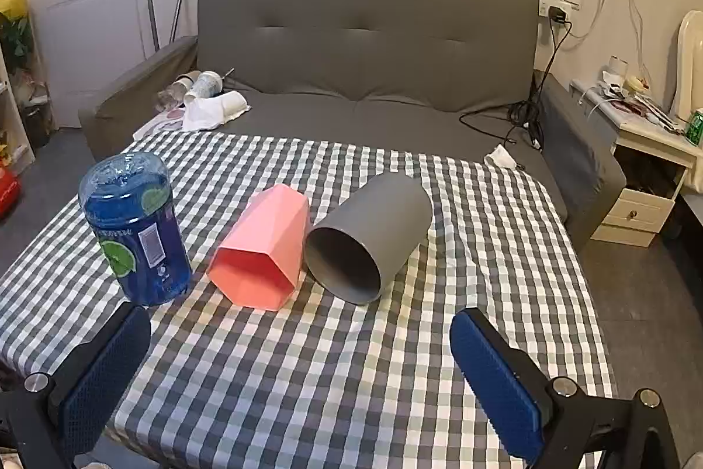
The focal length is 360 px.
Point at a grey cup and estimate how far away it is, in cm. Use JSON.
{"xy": [365, 230], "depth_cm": 24.3}
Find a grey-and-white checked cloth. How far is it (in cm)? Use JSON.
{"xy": [326, 407], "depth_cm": 20.3}
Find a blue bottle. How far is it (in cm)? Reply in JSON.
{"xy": [125, 193], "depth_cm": 21.9}
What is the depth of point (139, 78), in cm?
96.4
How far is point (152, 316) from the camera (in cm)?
26.1
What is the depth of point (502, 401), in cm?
6.7
